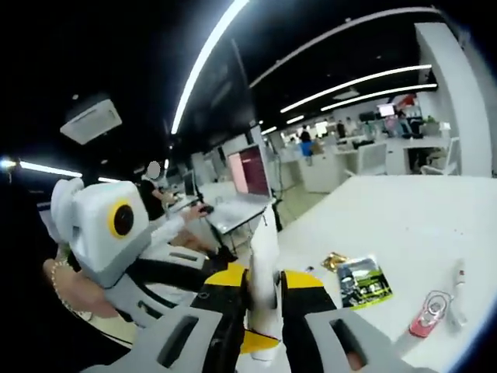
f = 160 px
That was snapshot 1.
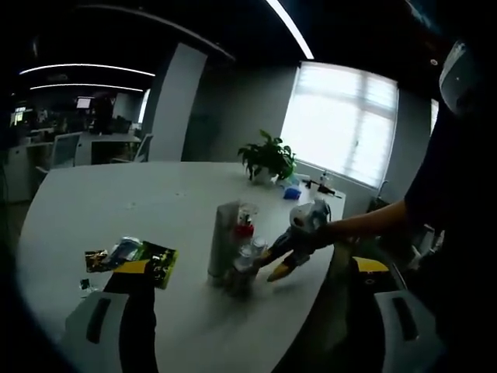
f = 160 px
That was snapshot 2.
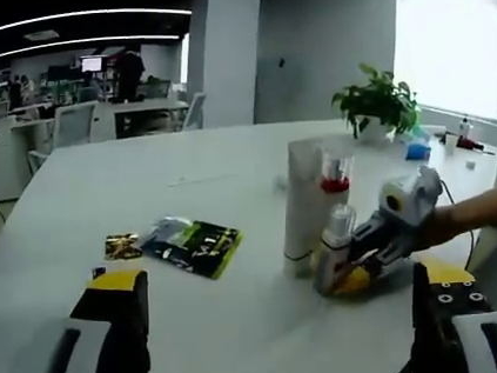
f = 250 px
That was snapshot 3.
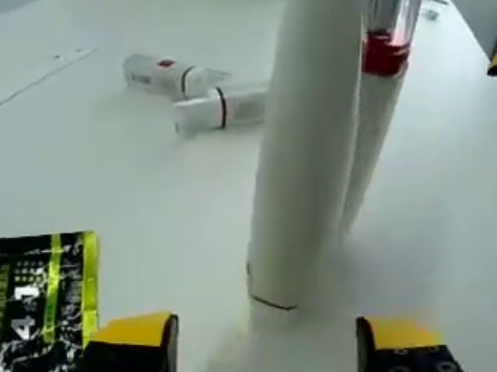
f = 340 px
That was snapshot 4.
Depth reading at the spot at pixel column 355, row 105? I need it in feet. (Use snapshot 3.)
The z-distance from the camera to the spot at pixel column 355, row 105 is 3.2 feet.

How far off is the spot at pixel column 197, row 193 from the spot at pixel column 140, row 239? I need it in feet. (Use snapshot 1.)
Between the spot at pixel column 140, row 239 and the spot at pixel column 197, row 193, the distance is 4.5 feet.

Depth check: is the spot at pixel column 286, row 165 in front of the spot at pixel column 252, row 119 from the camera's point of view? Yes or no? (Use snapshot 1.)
No

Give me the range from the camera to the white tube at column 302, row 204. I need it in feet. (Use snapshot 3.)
The camera sees the white tube at column 302, row 204 at a depth of 0.9 feet.

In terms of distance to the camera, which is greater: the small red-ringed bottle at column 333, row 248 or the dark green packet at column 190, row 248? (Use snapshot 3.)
Comparing the small red-ringed bottle at column 333, row 248 with the dark green packet at column 190, row 248, the object at greater depth is the dark green packet.

